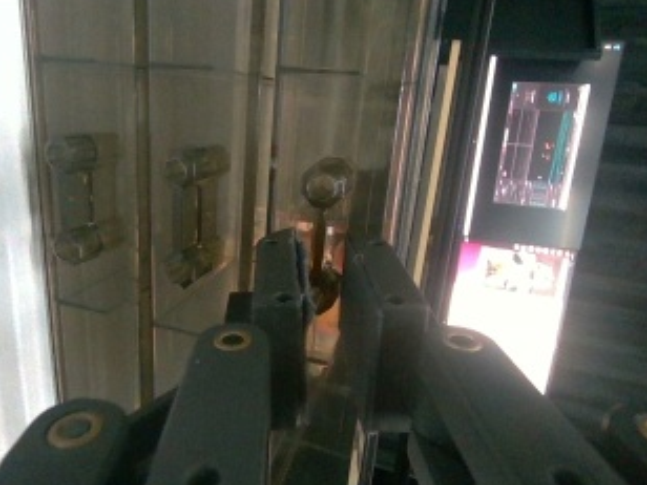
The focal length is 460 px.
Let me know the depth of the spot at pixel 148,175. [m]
0.096

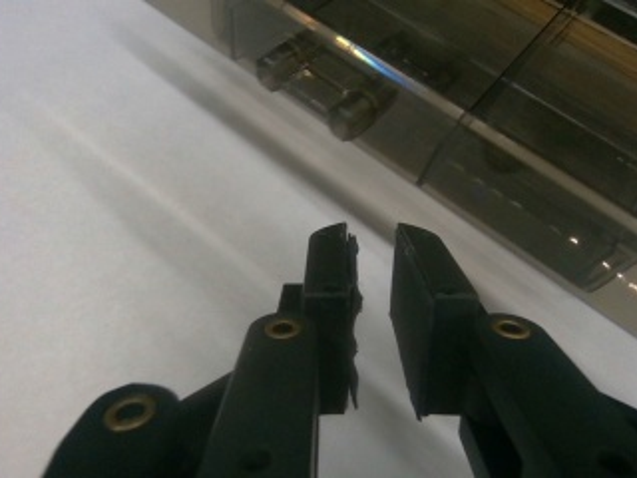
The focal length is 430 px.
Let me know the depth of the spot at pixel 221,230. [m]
0.182

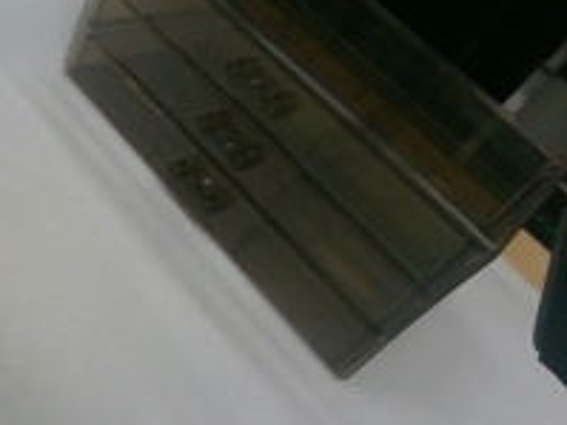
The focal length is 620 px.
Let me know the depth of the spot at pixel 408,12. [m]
2.015

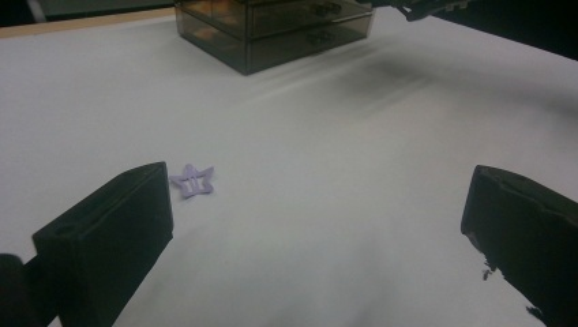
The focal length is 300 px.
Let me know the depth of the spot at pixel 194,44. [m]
0.350

